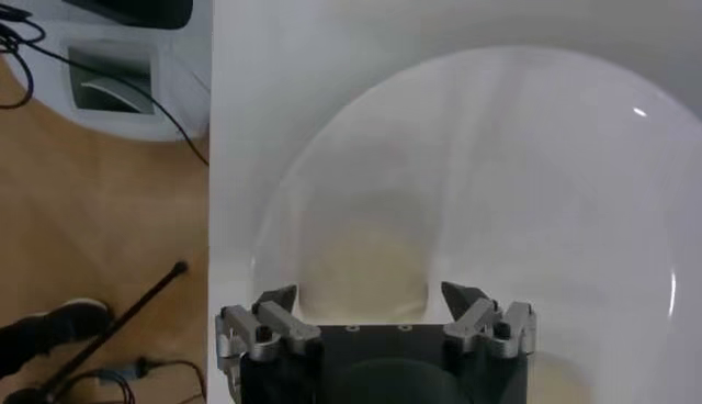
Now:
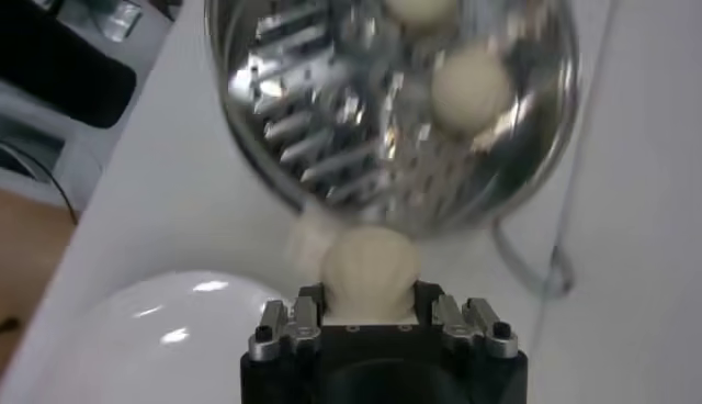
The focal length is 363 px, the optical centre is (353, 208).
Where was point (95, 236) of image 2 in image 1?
[244, 63]
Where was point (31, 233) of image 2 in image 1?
[161, 180]
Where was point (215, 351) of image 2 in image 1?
[498, 204]
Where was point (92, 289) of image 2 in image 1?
[271, 151]
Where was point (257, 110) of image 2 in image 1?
out of view
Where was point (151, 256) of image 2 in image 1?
[342, 72]
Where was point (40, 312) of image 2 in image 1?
[212, 204]
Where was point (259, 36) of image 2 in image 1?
out of view
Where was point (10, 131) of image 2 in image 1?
[96, 68]
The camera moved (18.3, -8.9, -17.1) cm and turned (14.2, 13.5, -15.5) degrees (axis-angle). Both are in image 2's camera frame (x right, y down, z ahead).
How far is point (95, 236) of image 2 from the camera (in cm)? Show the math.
In image 1: (244, 63)
Lens distortion: small
With the camera's turn undone = (244, 63) rotated by (-14.2, -13.5, 15.5) degrees = (189, 116)
Parallax in y = 116 − 236 = -120 px
Pixels from centre = 116 − 208 = -92 px
Depth = (focal length × move down − pixels from centre × move ahead) ÷ parallax = (363 × (-8.9) − (-92) × (-17.1)) ÷ (-120) = (-3230.7 − 1573.2) ÷ (-120) = -4803.9 ÷ (-120) = 40.0 cm
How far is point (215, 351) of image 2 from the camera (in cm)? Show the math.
In image 1: (498, 204)
Lens distortion: small
With the camera's turn undone = (498, 204) rotated by (-14.2, -13.5, 15.5) degrees = (394, 320)
Parallax in x = 394 − 215 = 179 px
Pixels from centre = 394 − 353 = 41 px
Depth = (focal length × move right − pixels from centre × move ahead) ÷ parallax = (363 × 18.3 − 41 × (-17.1)) ÷ 179 = (6642.9 − (-701.1)) ÷ 179 = 7344 ÷ 179 = 41.0 cm
